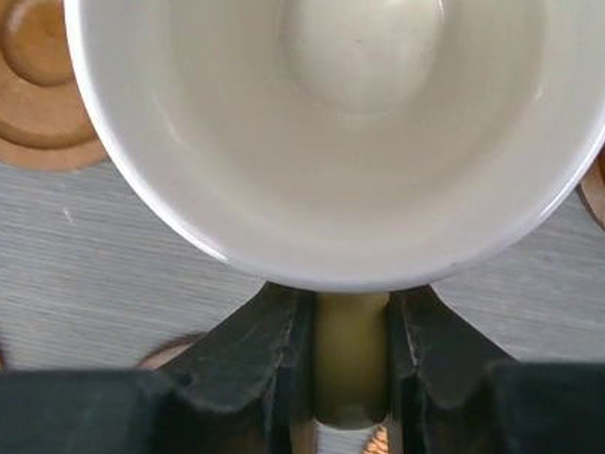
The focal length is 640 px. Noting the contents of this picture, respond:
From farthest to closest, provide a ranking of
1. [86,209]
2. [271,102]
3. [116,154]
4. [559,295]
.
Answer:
1. [86,209]
2. [559,295]
3. [271,102]
4. [116,154]

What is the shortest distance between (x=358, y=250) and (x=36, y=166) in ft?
0.690

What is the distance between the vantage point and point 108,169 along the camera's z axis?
0.905 feet

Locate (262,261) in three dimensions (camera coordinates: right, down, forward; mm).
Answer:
(-6, 5, 97)

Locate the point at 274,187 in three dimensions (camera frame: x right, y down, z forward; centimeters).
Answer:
(-0.4, -0.7, 10.7)

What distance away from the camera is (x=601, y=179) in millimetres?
239

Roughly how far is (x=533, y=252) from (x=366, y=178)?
165 mm

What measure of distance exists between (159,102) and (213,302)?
0.620 feet

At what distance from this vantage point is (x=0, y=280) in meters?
0.294

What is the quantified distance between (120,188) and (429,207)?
19.9cm

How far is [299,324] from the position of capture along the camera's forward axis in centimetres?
9.9

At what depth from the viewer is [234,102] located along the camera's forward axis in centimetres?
11.3

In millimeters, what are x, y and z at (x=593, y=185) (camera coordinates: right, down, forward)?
(115, -16, 240)

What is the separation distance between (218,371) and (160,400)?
0.135ft

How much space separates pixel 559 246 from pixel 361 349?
17.7 cm

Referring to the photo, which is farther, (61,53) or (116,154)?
(61,53)

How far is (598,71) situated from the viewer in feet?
0.294

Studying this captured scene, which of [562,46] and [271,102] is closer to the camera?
[562,46]

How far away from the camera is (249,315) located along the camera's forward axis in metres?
0.104

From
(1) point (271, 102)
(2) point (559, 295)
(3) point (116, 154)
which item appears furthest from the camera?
(2) point (559, 295)

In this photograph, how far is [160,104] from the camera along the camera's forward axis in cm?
10.0

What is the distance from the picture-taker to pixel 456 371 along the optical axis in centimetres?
7.8

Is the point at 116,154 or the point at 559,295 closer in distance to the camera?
the point at 116,154
